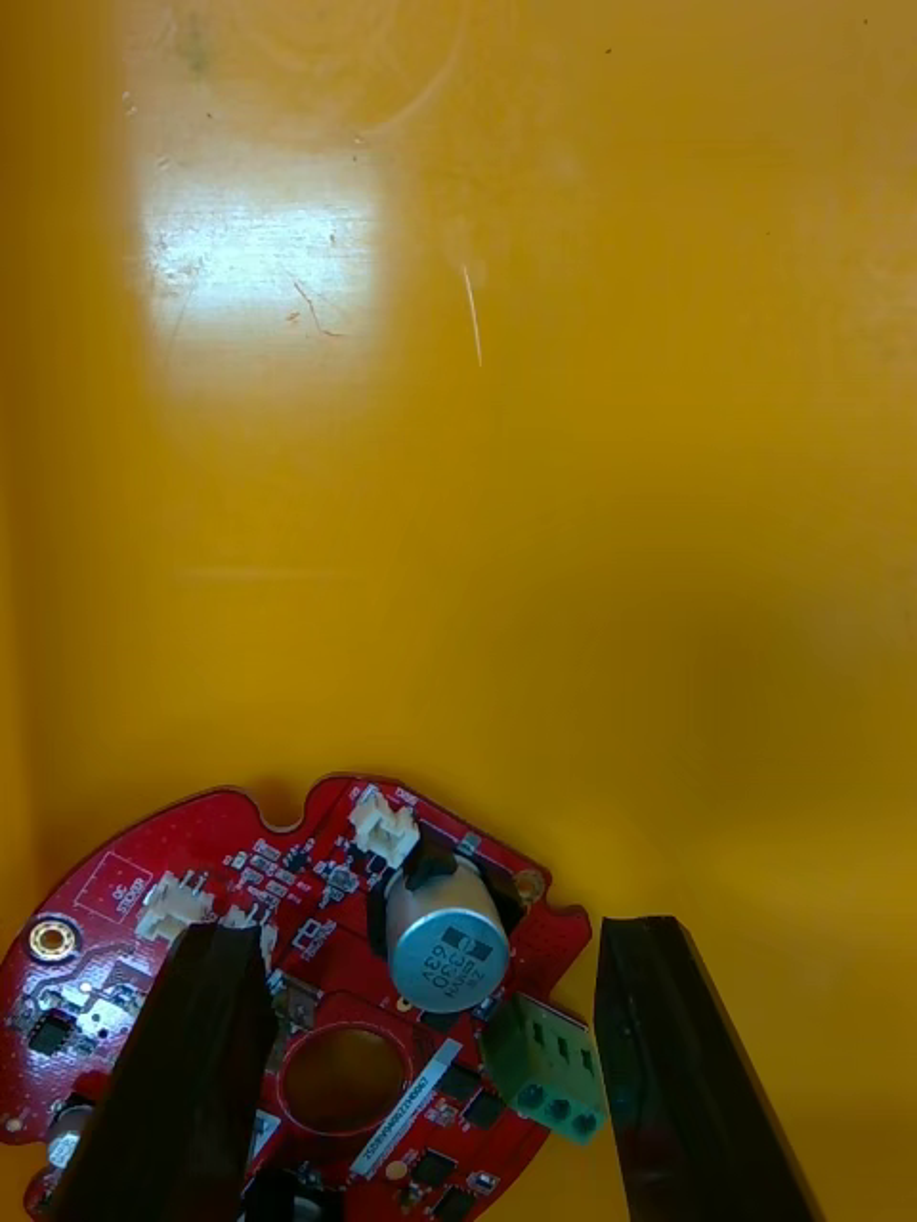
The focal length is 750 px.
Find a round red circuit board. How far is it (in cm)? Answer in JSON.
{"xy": [136, 898], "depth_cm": 10.5}
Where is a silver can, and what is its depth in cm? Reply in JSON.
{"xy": [446, 946], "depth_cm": 9.2}
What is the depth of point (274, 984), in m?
0.111
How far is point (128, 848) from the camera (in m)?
0.104
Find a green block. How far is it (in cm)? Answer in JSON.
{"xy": [543, 1074], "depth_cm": 10.6}
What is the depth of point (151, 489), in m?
0.109
